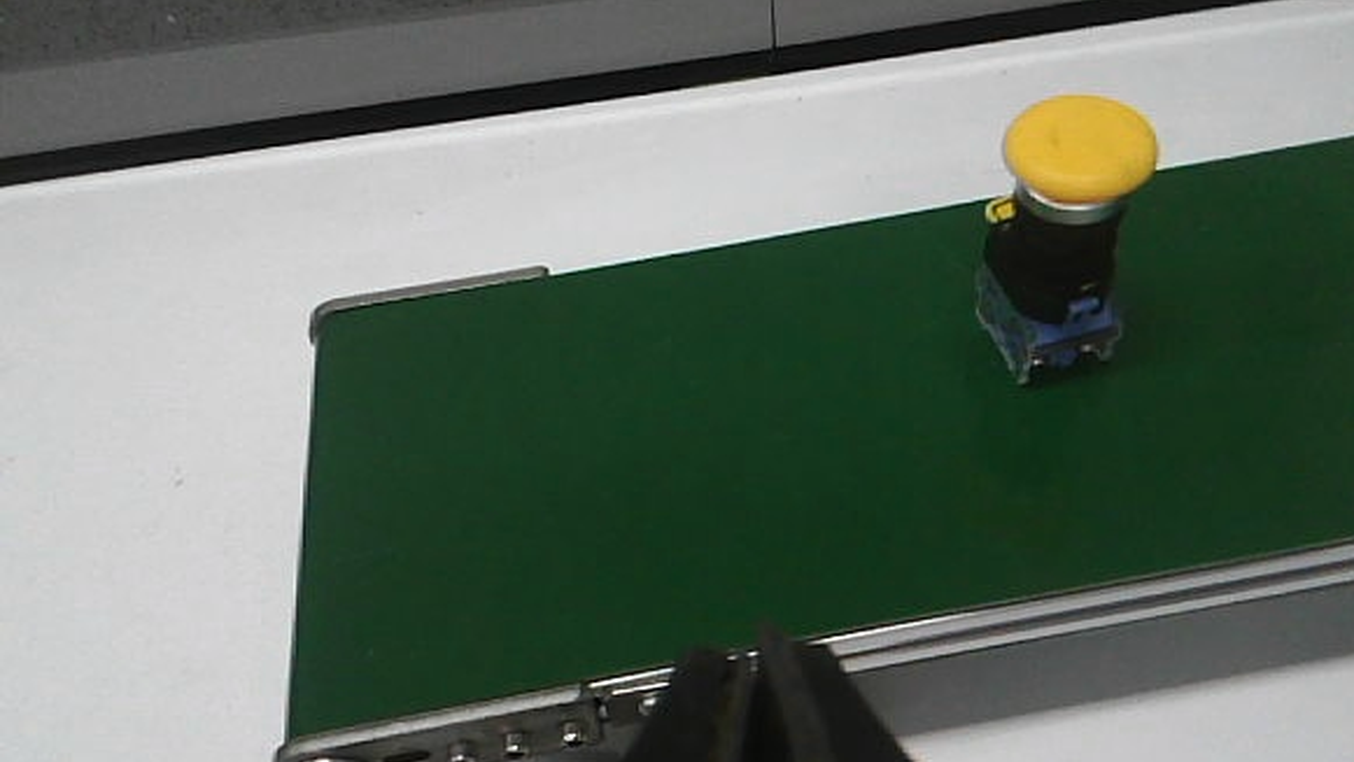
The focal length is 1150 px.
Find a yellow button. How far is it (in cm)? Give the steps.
Position in the image: (1080, 147)
Edges: (1005, 150), (1157, 150)
Size in the image = 1157 − 1005 = 152 px
Real size ≈ 3.6 cm
Distance from the camera = focal length × real size / size in the image = 1150 × 3.6 / 152 = 27.2 cm
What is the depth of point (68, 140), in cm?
53.5
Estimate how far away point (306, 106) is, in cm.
53.7
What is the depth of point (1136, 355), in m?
0.34
